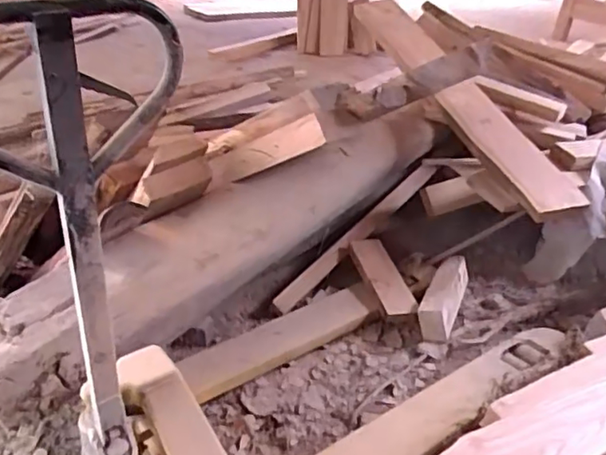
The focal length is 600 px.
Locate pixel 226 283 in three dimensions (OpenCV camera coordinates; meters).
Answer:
(-0.228, 0.165, 1.749)

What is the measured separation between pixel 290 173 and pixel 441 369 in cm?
93.7

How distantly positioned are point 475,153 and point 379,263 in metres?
0.697

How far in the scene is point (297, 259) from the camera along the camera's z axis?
2.497 meters

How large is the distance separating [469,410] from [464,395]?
3.00 inches

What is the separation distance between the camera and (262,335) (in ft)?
6.695

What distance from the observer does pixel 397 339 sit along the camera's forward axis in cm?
207.8

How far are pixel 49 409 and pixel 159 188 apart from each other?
77.3 cm

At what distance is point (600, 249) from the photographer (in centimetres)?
240.2

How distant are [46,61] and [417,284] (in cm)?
176.8

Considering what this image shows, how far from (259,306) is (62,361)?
3.169 feet

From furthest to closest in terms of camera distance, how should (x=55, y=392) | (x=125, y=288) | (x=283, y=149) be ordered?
(x=283, y=149), (x=125, y=288), (x=55, y=392)

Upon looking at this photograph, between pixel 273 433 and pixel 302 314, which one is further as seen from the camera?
pixel 302 314

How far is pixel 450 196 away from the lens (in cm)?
263.9

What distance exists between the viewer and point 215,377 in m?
1.898

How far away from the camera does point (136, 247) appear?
171.7cm

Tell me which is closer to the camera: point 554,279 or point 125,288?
point 125,288

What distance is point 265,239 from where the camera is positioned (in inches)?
76.09

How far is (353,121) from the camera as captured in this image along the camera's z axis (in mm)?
1996

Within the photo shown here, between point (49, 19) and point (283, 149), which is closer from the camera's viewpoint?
point (49, 19)

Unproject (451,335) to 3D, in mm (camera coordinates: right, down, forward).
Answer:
(506, 370, 2086)

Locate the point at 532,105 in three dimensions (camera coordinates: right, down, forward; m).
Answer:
(1.031, -0.550, 2.763)

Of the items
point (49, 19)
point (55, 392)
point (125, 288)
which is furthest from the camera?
point (125, 288)
